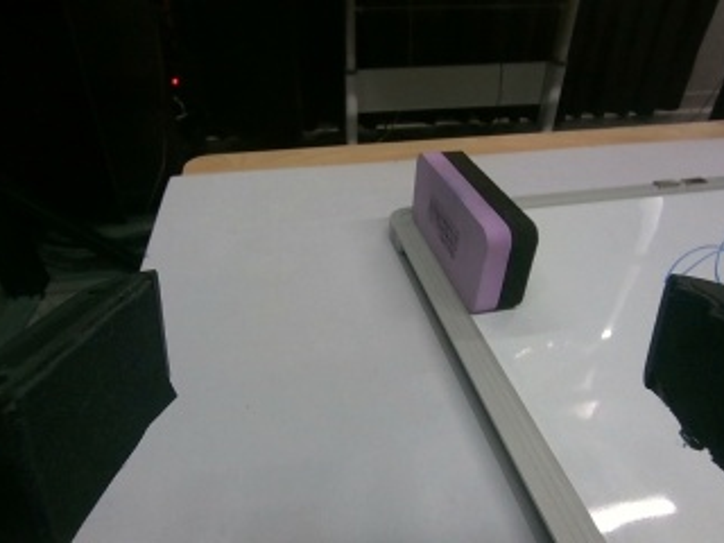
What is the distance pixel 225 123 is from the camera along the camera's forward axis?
201.9 centimetres

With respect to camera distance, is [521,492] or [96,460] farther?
[521,492]

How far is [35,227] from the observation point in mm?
1308

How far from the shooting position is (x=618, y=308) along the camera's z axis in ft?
0.867

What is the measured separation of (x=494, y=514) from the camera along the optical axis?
17.9cm

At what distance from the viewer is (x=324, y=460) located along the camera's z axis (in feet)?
0.651

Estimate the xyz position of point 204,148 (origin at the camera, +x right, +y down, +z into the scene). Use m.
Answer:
(-0.645, -0.505, 2.007)

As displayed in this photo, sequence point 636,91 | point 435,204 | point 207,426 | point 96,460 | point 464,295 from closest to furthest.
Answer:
point 96,460 < point 207,426 < point 464,295 < point 435,204 < point 636,91

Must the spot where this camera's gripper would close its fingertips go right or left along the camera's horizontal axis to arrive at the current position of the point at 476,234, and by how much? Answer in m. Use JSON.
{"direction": "right", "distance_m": 0.047}

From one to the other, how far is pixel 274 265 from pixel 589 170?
29.5cm

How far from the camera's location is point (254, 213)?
368 millimetres

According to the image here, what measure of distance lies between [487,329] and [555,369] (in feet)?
0.124

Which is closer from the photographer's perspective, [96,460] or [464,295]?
[96,460]

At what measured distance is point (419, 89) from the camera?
1.817m

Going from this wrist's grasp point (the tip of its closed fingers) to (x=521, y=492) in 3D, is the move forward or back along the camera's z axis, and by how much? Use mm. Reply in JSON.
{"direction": "forward", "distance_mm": 71}

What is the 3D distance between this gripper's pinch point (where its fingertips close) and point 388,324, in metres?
0.154

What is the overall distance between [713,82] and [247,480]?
3.086 meters

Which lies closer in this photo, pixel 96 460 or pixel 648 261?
pixel 96 460

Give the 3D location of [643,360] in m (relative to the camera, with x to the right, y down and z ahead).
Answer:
(0.135, 0.043, 0.234)

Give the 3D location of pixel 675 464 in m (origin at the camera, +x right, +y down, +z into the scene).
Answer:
(0.122, 0.075, 0.190)

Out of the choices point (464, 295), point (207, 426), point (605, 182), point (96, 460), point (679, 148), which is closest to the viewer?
point (96, 460)

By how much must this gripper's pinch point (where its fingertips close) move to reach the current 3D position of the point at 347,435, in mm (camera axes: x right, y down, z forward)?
(-15, 62, 95)

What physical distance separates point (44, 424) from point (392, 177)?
37.9 centimetres

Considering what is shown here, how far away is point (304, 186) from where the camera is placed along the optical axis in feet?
1.333

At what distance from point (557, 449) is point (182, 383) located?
0.554ft

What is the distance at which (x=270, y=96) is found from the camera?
1.995m

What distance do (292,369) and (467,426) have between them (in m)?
0.086
